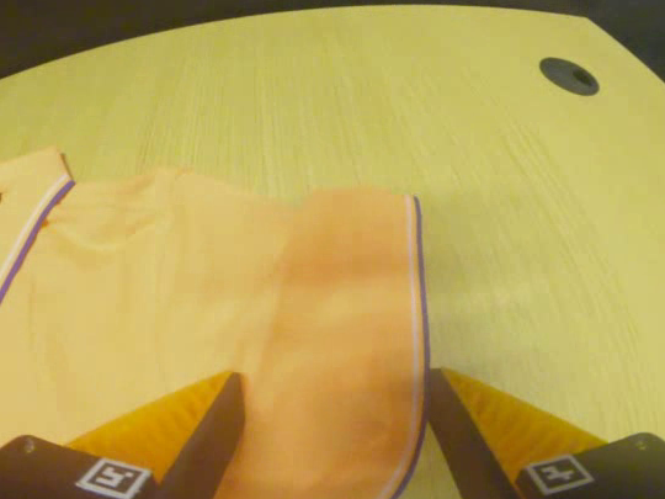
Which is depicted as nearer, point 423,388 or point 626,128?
point 423,388

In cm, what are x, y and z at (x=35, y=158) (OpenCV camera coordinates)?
(-21.5, -6.8, 21.7)

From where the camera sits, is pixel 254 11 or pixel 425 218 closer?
pixel 425 218

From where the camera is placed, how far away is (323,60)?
0.861 feet

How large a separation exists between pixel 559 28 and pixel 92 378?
51.1 cm

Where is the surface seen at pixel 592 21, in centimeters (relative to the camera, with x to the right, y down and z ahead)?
(32.8, -31.1, 33.0)

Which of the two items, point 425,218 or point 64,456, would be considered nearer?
point 64,456

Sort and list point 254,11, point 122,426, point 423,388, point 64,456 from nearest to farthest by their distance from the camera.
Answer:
point 64,456 < point 122,426 < point 423,388 < point 254,11

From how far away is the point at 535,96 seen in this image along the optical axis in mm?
239

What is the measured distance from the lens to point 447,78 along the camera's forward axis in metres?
0.249

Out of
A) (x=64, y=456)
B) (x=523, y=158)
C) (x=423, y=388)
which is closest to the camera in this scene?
(x=64, y=456)

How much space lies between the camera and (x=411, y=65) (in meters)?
0.257

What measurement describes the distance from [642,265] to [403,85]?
202 mm

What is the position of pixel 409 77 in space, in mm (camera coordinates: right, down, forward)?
(55, -137, 249)

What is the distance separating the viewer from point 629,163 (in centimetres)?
20.8

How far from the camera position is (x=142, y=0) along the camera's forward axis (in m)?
0.267

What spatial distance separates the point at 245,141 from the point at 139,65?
6.48 inches

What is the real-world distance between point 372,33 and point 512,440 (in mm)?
330

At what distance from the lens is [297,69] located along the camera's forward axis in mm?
257

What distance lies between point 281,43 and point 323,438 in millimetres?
309

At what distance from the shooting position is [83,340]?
16.3 cm

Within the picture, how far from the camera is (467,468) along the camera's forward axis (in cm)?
9.6

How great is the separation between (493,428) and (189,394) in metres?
0.101
